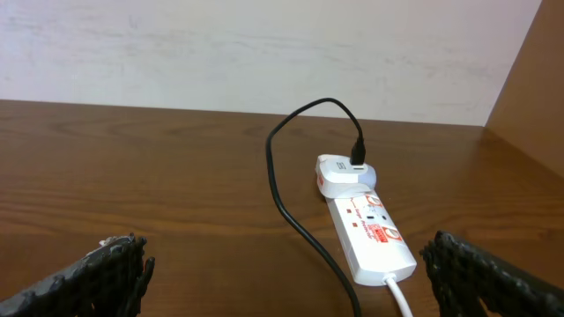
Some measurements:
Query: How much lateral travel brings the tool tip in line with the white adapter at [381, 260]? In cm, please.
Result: 9.7 centimetres right.
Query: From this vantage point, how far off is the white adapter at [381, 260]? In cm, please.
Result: 27.4 centimetres.
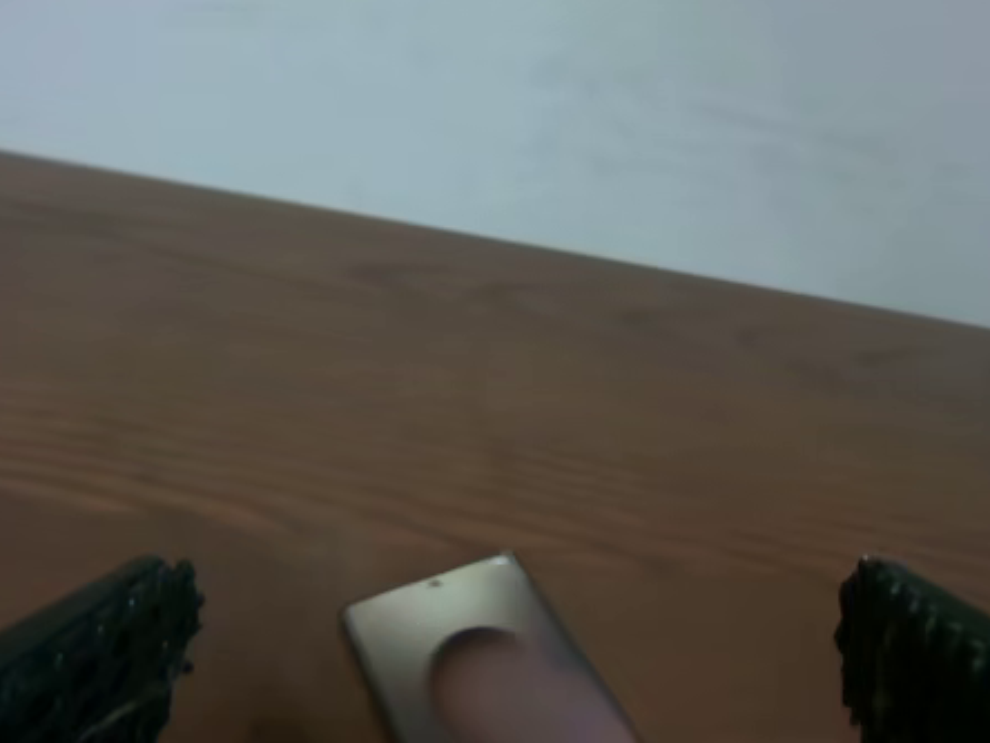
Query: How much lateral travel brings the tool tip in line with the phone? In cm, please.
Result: 1.5 centimetres left.
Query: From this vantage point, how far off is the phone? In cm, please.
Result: 25.9 centimetres.
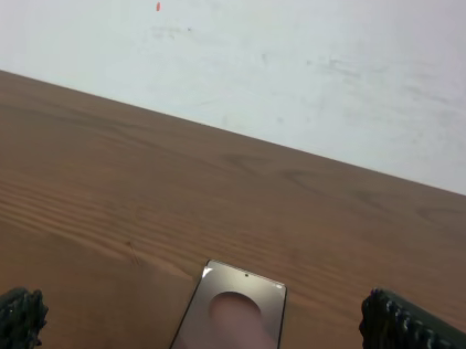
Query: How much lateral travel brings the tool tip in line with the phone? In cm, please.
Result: 1.6 centimetres right.
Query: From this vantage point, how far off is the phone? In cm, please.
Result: 27.1 centimetres.
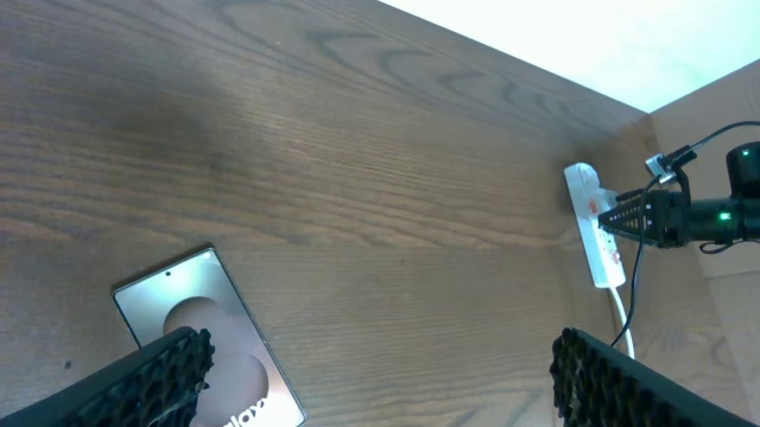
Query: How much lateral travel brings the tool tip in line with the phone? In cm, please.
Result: 15.2 centimetres left.
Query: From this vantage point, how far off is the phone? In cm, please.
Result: 29.3 centimetres.
